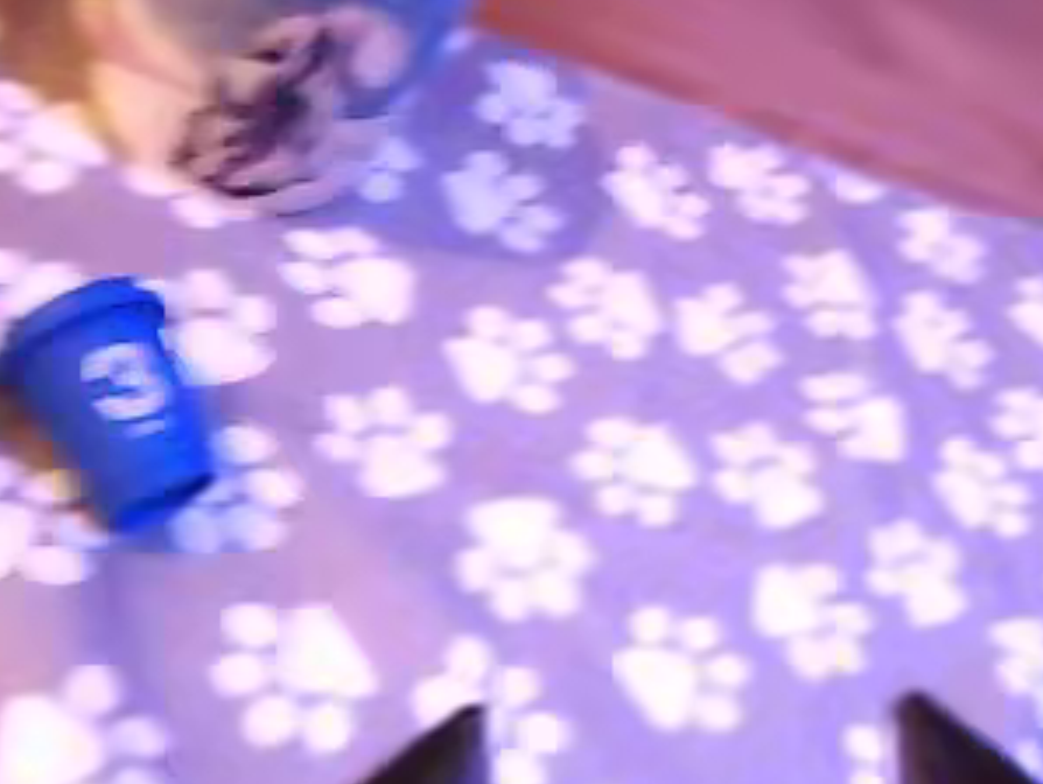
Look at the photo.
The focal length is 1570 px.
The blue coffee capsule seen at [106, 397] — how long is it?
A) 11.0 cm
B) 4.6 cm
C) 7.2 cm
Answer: B)
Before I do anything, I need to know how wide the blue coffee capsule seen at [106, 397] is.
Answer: 2.9 cm
